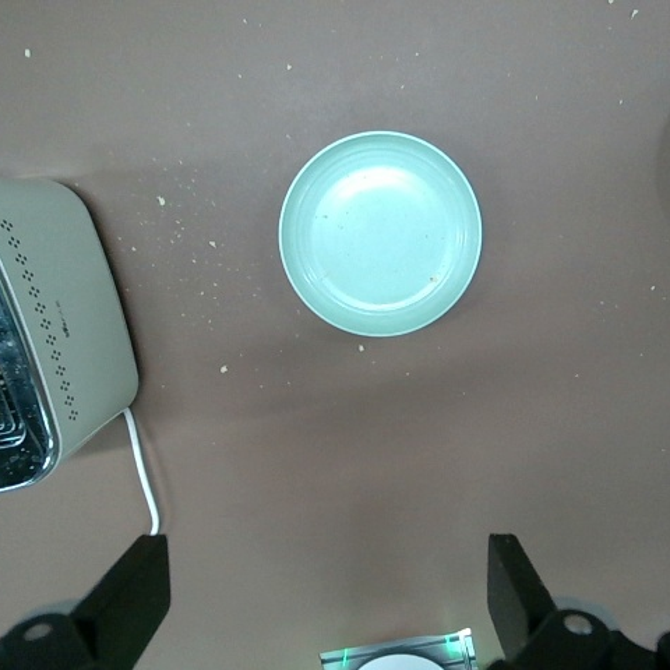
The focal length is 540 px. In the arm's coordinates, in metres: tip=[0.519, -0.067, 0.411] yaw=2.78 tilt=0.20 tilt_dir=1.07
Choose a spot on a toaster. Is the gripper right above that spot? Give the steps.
Toaster: at (27, 366)
Going straight down, the gripper lands at: (365, 286)
Gap right in the image ≈ -0.251 m
Gap up in the image ≈ -0.023 m
Image right, in the arm's axes = (cos(yaw), sin(yaw)) = (cos(2.78), sin(2.78)) = (-0.935, 0.354)
Image up, in the arm's axes = (-sin(yaw), cos(yaw)) = (-0.354, -0.935)
Move = gap right × image right + gap up × image up = -0.251 × (-0.935, 0.354) + (-0.023) × (-0.354, -0.935) = (0.243, -0.067) m
Target = tip + move = (0.519, -0.067) + (0.243, -0.067) = (0.762, -0.134) m
Distance to move = √(0.243² + (-0.067)²) = 0.252 m
Lined up (within 0.02 m)? 0.252 ≥ 0.02, so no
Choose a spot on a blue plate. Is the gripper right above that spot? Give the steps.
Blue plate: at (380, 219)
Going straight down, the gripper lands at: (365, 286)
Gap right in the image ≈ 0.016 m
Gap up in the image ≈ 0.068 m
Image right, in the arm's axes = (cos(yaw), sin(yaw)) = (cos(2.78), sin(2.78)) = (-0.935, 0.354)
Image up, in the arm's axes = (-sin(yaw), cos(yaw)) = (-0.354, -0.935)
Move = gap right × image right + gap up × image up = 0.016 × (-0.935, 0.354) + 0.068 × (-0.354, -0.935) = (-0.039, -0.058) m
Target = tip + move = (0.519, -0.067) + (-0.039, -0.058) = (0.480, -0.125) m
Distance to move = √((-0.039)² + (-0.058)²) = 0.070 m
Lined up (within 0.02 m)? 0.070 ≥ 0.02, so no
